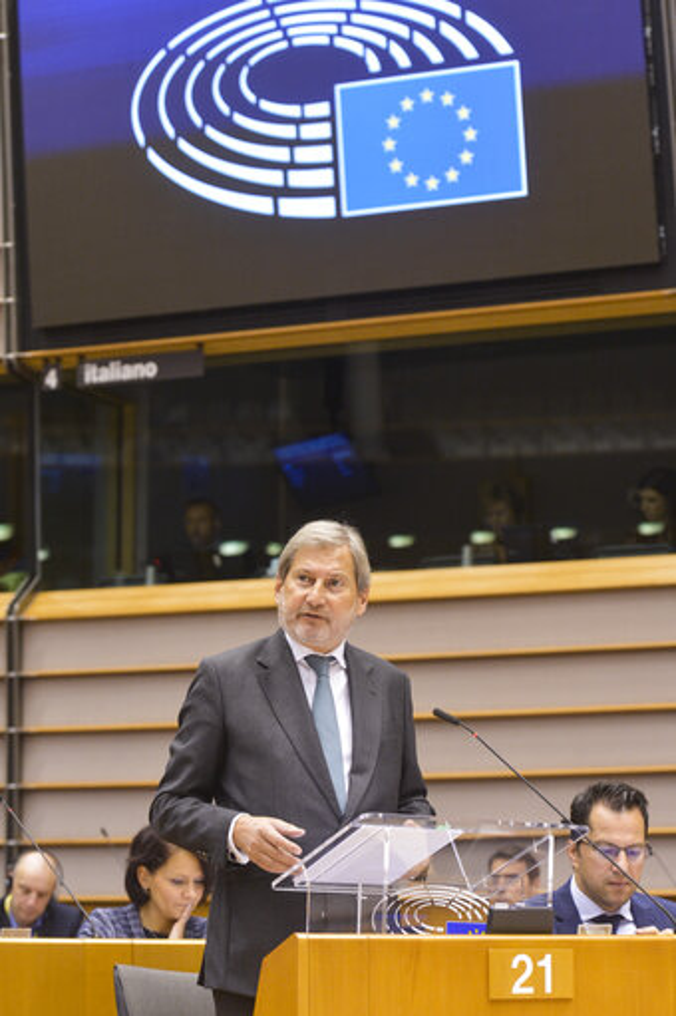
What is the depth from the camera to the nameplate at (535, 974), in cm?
490.3
